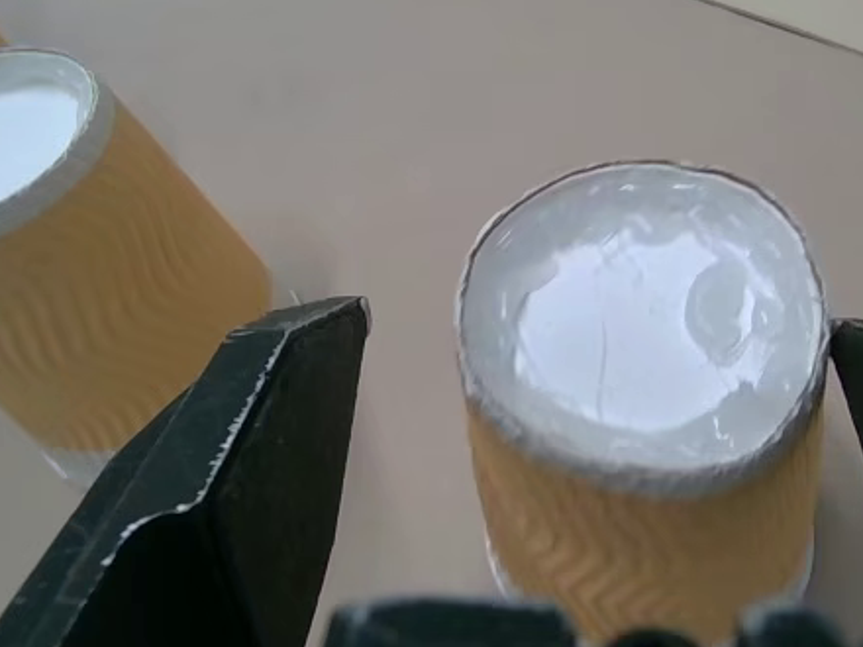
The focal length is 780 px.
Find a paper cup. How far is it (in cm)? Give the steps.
Pixel: (644, 324)
Endpoints: (466, 398), (819, 410)
Size in the image = √((819 - 466)² + (410 - 398)²) = 353 px
Physical size ≈ 4.2 cm
Depth = focal length × physical size / size in the image = 780 × 4.2 / 353 = 9.3 cm
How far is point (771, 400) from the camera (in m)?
0.09
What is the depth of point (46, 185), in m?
0.14
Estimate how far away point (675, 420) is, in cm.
9.0
